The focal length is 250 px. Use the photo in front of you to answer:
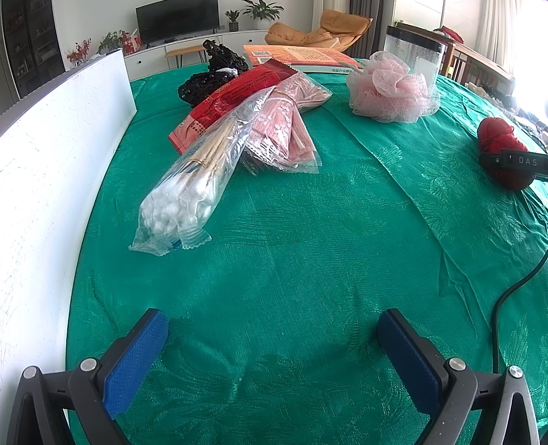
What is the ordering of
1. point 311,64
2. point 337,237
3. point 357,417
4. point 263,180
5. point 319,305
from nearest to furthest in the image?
point 357,417 → point 319,305 → point 337,237 → point 263,180 → point 311,64

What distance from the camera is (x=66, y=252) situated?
115 mm

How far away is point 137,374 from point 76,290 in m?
0.085

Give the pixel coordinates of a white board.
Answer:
(27, 204)

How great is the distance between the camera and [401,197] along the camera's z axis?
16.6cm

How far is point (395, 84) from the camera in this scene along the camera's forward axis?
205 mm

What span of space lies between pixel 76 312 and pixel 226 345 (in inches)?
3.76

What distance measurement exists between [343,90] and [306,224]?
0.882 feet

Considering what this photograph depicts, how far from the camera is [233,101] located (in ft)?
0.657

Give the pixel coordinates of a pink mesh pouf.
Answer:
(393, 88)

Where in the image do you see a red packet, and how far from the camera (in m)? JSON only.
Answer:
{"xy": [227, 96], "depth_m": 0.198}

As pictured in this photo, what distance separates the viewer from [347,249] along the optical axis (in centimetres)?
13.6

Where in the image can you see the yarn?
(497,140)

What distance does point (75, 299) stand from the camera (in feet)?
0.359

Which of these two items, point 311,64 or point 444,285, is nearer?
point 444,285

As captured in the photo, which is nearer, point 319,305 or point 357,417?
point 357,417

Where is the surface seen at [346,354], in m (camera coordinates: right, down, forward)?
(0.033, 0.059, 0.098)

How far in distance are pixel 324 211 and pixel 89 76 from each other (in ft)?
0.751

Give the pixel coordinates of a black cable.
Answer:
(526, 278)

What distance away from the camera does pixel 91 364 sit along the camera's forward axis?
57 mm

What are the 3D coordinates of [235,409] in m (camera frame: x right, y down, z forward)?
(-0.016, 0.077, 0.081)

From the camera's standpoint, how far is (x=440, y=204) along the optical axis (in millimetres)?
163
